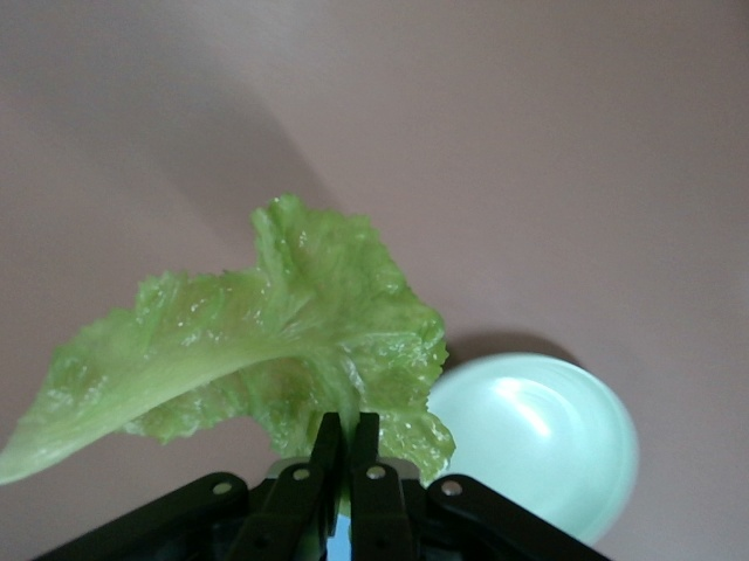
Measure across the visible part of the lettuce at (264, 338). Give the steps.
True span ~ 12.7 cm
Opposite edges: (71, 340), (442, 337)
Span in pixels = sqrt((442 - 71)**2 + (340 - 337)**2) = 371 px
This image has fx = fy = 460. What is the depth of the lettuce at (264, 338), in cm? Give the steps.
Distance = focal length * true span / span in pixels = 460 * 12.7 / 371 = 15.7 cm
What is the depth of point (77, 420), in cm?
14.1
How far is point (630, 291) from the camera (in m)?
0.358
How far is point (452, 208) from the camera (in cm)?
33.5
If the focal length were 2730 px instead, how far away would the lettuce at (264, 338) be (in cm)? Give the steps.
Distance = focal length * true span / span in pixels = 2730 * 12.7 / 371 = 93.5 cm
